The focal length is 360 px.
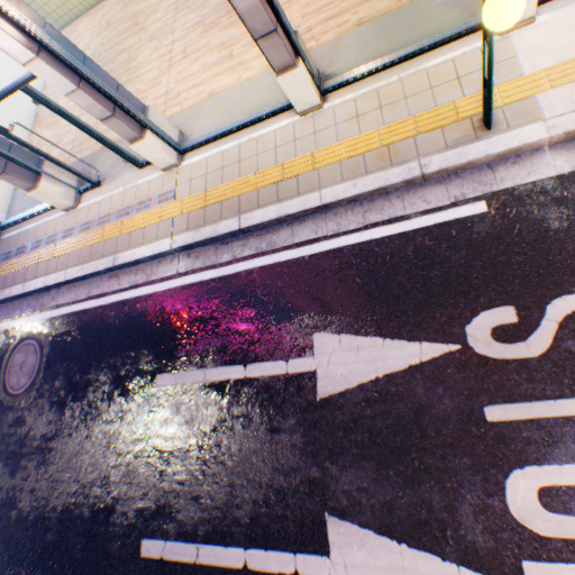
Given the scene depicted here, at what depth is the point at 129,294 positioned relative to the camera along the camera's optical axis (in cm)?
664

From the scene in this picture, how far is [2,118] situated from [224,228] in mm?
8359

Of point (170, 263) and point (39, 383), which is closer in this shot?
point (170, 263)

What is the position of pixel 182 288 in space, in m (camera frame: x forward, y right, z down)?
(6.08, -1.74, -0.01)

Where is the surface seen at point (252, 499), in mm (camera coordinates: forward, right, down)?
(4594, -417, 2547)

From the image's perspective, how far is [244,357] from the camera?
203 inches

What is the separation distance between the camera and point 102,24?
10.1 metres

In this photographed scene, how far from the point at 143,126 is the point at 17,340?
17.6 ft

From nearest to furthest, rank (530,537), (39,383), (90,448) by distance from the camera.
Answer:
(530,537) → (90,448) → (39,383)

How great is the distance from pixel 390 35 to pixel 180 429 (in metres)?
6.65

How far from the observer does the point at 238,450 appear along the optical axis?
15.9 ft

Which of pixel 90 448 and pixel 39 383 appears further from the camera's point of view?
pixel 39 383

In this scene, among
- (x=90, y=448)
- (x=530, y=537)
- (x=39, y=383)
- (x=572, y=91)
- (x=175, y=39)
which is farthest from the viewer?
(x=175, y=39)

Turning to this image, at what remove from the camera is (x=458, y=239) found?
4.19 m

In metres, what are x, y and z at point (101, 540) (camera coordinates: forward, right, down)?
(5.49, -2.62, 3.56)

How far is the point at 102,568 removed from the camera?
5357 mm

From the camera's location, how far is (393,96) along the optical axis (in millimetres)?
4874

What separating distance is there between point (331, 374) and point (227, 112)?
5001 millimetres

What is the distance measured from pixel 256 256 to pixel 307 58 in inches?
121

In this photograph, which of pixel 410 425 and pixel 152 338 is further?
pixel 152 338

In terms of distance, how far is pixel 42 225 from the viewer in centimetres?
838

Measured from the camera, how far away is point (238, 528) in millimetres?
4583

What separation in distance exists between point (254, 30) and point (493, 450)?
540cm
